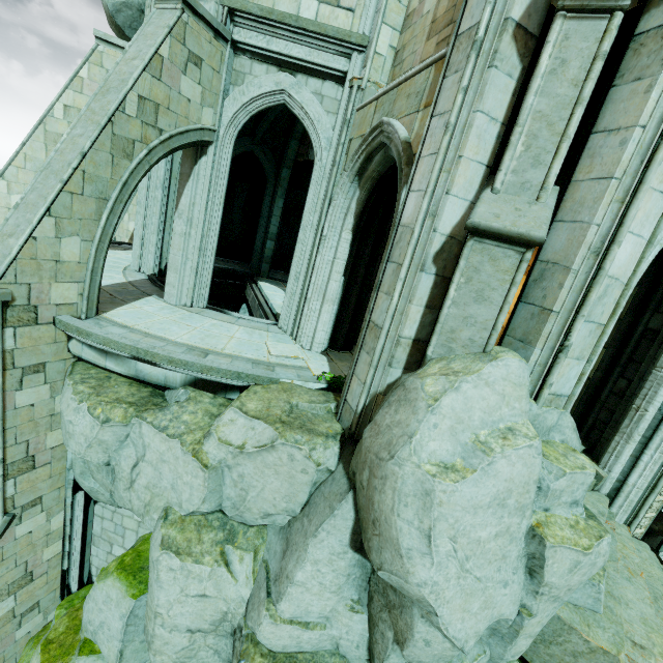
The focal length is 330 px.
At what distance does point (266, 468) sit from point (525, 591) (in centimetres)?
349

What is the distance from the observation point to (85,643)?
6.88 meters

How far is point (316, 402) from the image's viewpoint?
6.02m

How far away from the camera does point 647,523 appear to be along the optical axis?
21.0 feet

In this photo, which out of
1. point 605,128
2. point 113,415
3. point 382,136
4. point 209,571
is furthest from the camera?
point 382,136

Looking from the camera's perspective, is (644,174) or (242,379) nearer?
(644,174)

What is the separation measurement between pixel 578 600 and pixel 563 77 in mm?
6108

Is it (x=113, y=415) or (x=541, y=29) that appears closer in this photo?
(x=541, y=29)

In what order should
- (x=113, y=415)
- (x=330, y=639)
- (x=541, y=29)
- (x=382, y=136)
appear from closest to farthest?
(x=541, y=29), (x=330, y=639), (x=113, y=415), (x=382, y=136)

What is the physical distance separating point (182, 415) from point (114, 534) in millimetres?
5456

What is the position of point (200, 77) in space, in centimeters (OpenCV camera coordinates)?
(-288, -560, 730)

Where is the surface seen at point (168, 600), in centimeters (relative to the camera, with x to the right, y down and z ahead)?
(-246, 406, 500)

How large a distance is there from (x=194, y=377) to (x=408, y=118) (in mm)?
5927

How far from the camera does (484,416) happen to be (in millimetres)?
3586

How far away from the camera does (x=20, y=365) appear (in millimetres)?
6152

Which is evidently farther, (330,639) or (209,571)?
(209,571)

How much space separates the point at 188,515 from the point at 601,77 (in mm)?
8444

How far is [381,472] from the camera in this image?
3.56 meters

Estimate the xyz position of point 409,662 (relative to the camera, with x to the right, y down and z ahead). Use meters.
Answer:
(0.86, 3.62, 3.63)

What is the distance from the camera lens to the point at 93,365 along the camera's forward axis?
6973mm

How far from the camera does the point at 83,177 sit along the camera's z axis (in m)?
6.01

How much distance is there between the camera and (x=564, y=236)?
385cm

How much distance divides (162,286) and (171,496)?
7.02 metres
